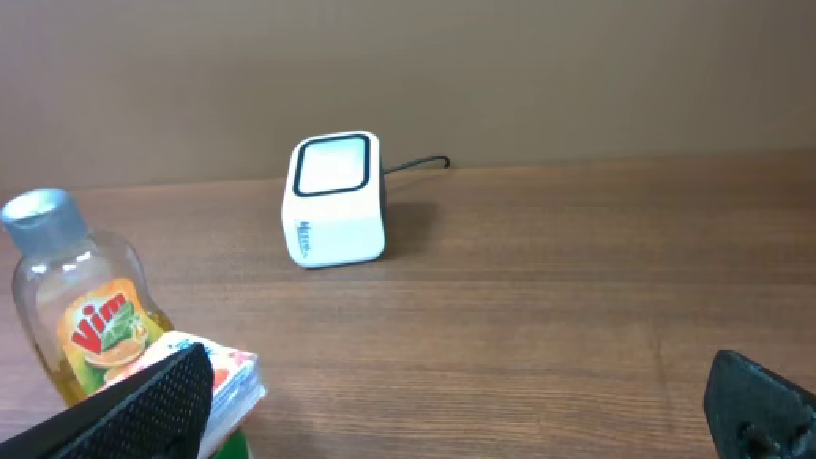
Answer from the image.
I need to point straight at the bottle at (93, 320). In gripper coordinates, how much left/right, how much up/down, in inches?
7.9 in left and 4.4 in down
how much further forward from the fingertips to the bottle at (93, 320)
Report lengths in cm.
14.8 cm
